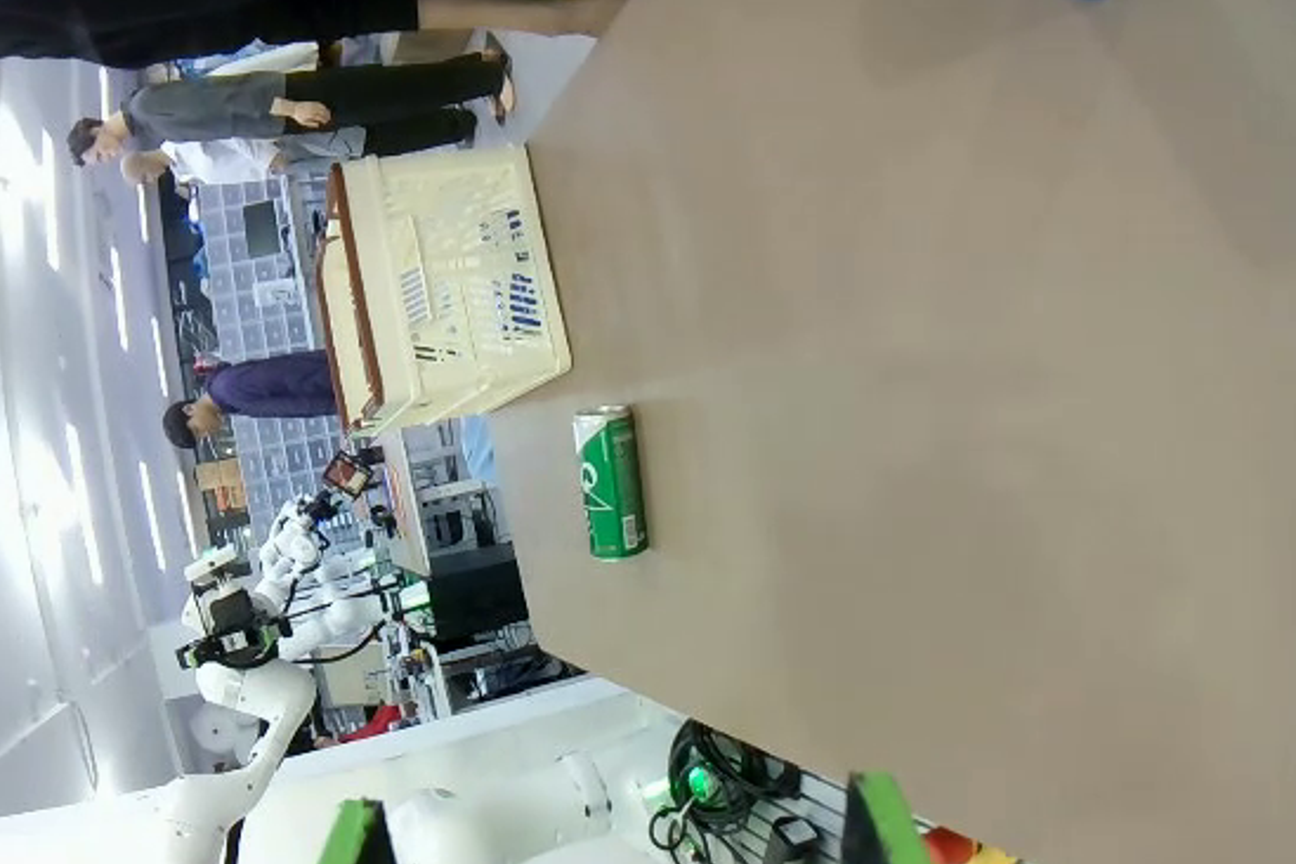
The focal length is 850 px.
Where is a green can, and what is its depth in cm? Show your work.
Location: (603, 428)
Edges: (601, 406), (621, 558)
Span in pixels = √((621 − 601)² + (558 − 406)²) = 153 px
Real span ≈ 13.3 cm
Depth = focal length × real span ÷ span in pixels = 850 × 13.3 ÷ 153 = 73.9 cm
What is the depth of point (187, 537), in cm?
577.9
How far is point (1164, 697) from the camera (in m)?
0.272
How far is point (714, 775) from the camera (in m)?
0.915
